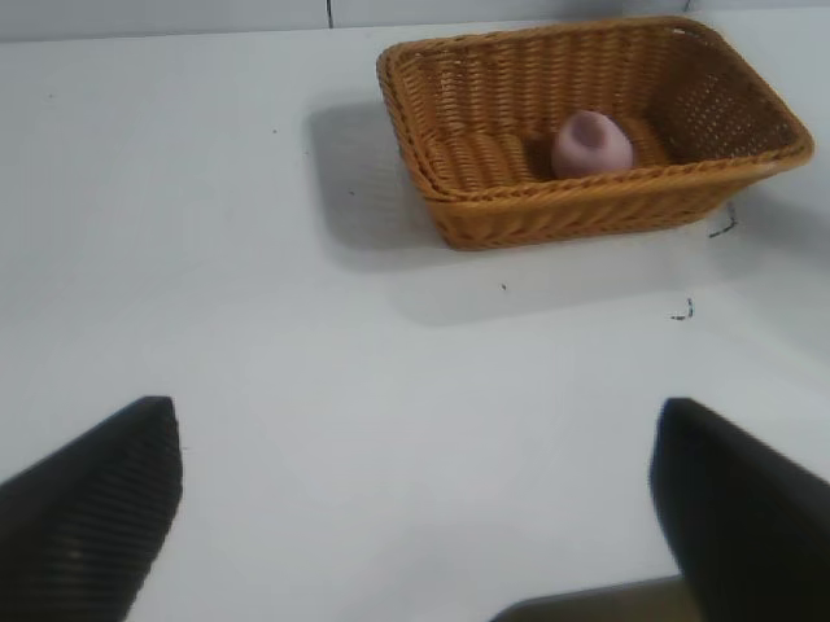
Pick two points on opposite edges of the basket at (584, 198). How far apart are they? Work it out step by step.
Actual size ≈ 26.0 cm
Opposite edges: (399, 151), (786, 105)
Size in the image = √((786 − 399)² + (151 − 105)²) = 390 px
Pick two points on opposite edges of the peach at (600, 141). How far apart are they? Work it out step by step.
Actual size ≈ 5.1 cm
Opposite edges: (554, 147), (628, 138)
Size in the image = √((628 − 554)² + (147 − 138)²) = 75 px
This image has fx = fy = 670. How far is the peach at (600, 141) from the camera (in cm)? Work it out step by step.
Distance from the camera = focal length × actual size ÷ size in the image = 670 × 5.1 ÷ 75 = 45.6 cm
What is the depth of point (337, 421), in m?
0.385
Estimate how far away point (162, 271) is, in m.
0.448
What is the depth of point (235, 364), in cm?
40.6
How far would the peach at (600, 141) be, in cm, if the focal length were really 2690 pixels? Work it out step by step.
Distance from the camera = focal length × actual size ÷ size in the image = 2690 × 5.1 ÷ 75 = 182.9 cm
